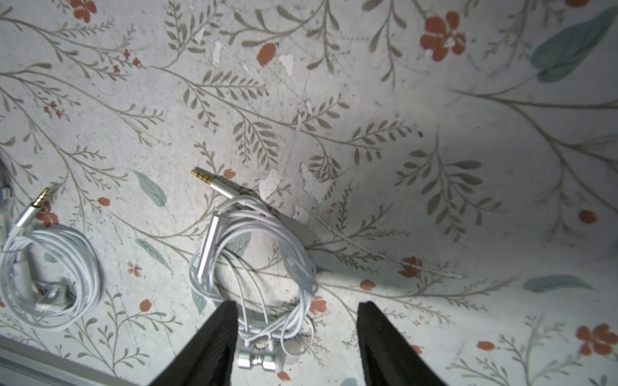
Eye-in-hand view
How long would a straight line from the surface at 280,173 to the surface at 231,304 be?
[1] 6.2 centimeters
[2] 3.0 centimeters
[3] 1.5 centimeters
[1] 6.2 centimeters
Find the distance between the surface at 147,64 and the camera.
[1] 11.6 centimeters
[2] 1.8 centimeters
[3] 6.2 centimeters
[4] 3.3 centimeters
[1] 11.6 centimeters
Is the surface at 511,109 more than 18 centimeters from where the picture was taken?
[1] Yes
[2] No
[2] No
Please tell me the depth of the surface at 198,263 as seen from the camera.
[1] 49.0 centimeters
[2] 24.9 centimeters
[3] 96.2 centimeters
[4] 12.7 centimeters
[4] 12.7 centimeters
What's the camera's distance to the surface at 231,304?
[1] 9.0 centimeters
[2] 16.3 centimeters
[1] 9.0 centimeters
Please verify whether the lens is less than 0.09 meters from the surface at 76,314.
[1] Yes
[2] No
[2] No
